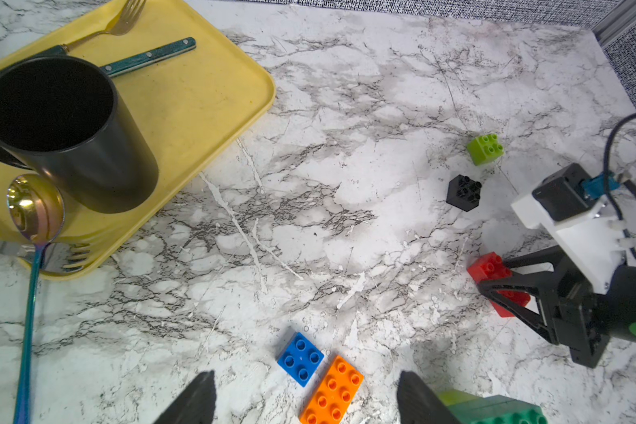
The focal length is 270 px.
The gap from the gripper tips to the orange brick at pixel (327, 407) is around 6.9 inches.
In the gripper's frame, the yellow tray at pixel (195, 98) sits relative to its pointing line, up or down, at 2.9 inches up.
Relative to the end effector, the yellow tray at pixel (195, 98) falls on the left.
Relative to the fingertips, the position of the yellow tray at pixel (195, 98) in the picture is higher.
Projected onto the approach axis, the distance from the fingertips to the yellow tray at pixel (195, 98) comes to 10.9 inches.
